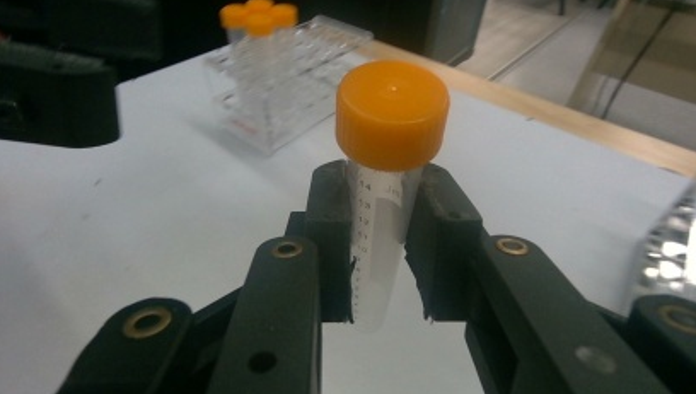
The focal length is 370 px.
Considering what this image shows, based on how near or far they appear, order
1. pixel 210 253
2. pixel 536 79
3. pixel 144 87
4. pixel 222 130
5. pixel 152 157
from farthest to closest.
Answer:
pixel 536 79, pixel 144 87, pixel 222 130, pixel 152 157, pixel 210 253

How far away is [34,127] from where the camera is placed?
0.099 metres

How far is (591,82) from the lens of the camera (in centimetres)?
137.3

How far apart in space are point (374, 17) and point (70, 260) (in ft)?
4.473

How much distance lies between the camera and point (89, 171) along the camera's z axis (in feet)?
1.067

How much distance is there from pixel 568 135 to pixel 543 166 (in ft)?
0.239

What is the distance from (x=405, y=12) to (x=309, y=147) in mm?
1272

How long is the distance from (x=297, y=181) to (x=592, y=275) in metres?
0.242

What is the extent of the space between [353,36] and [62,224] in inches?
12.34

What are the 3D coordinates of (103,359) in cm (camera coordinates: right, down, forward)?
(-3.3, 2.2, 4.9)

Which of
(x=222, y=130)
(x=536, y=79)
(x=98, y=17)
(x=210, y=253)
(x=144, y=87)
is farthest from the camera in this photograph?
(x=536, y=79)

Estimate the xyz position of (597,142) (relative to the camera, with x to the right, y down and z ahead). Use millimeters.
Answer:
(288, -63, 422)

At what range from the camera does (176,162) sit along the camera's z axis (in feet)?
1.110

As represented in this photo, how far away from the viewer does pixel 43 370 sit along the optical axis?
20.7 cm

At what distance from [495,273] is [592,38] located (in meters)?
3.133

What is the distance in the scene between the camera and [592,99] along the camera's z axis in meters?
1.400

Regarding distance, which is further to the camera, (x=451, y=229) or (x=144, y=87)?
(x=144, y=87)

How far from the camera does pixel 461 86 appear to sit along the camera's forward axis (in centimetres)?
50.6

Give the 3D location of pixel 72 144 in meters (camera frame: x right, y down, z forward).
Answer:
(-0.076, -0.015, 0.103)

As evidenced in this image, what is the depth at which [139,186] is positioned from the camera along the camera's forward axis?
314 mm

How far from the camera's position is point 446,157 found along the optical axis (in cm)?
36.1

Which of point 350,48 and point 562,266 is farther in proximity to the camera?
point 350,48

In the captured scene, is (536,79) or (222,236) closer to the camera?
(222,236)
